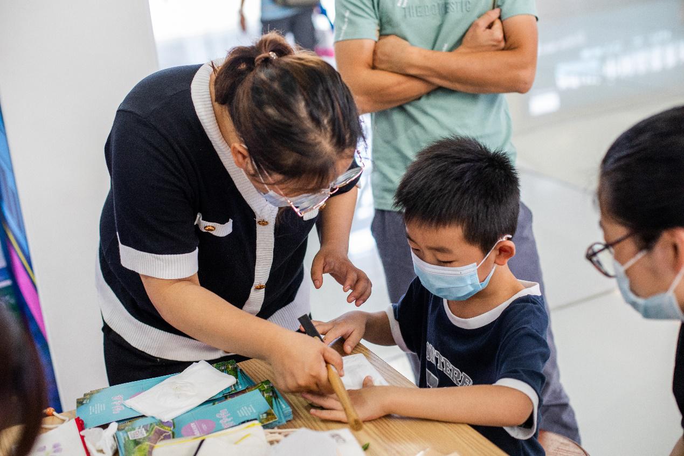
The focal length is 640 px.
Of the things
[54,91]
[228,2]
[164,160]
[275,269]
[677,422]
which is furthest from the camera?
[228,2]

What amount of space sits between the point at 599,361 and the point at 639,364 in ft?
0.48

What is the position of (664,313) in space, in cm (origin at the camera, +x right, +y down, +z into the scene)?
(47, 12, 93)

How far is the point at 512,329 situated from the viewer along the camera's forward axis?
1.15 m

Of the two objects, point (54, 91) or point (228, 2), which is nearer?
point (54, 91)

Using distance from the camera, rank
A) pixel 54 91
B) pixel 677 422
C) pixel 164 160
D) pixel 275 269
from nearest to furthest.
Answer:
pixel 164 160
pixel 275 269
pixel 54 91
pixel 677 422

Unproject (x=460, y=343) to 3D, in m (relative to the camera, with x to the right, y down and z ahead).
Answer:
(0.24, 0.23, 1.27)

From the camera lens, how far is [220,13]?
3742 mm

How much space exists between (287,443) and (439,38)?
1100 mm

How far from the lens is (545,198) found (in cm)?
393

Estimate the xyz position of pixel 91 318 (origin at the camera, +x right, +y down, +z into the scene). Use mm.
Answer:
(-687, 247, 1746)

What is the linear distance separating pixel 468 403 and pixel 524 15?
39.9 inches

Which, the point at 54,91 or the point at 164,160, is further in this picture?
the point at 54,91

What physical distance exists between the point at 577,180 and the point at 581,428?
2395 mm

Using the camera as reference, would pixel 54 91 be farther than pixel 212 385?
Yes

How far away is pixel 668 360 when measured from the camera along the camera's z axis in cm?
244

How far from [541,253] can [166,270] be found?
2.56 metres

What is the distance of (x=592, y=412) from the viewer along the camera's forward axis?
223 cm

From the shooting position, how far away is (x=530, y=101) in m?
4.56

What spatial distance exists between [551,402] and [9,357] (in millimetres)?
1465

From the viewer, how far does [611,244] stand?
93 centimetres

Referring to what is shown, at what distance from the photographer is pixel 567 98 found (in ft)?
15.4

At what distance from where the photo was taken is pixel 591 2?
175 inches
